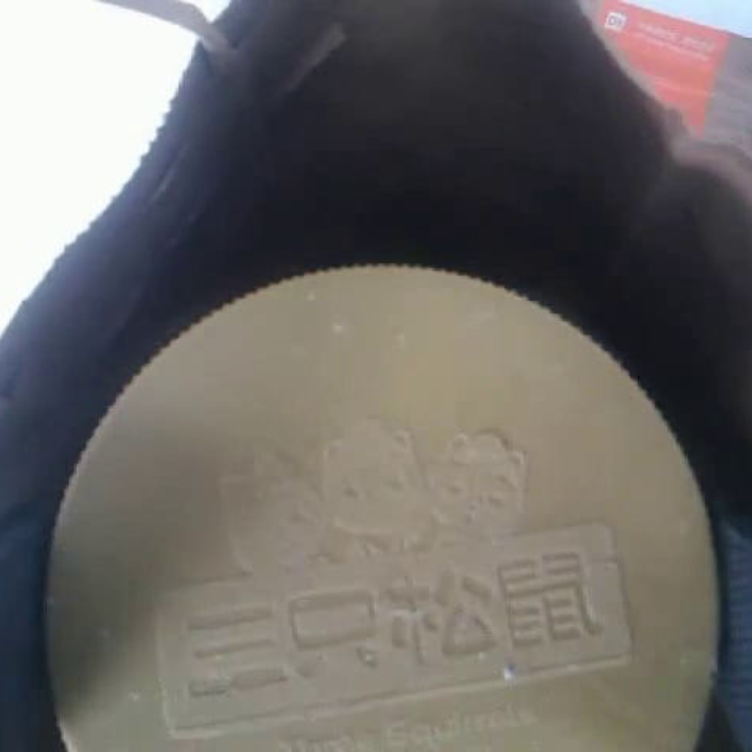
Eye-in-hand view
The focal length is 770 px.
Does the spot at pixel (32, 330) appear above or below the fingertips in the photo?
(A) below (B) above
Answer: B
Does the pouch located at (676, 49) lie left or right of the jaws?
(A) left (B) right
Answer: B
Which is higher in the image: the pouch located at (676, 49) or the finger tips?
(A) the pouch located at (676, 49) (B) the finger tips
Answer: A
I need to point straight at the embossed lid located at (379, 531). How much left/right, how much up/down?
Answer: left 0.001 m; up 0.012 m
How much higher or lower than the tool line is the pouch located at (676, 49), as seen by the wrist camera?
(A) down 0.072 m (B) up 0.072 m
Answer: B
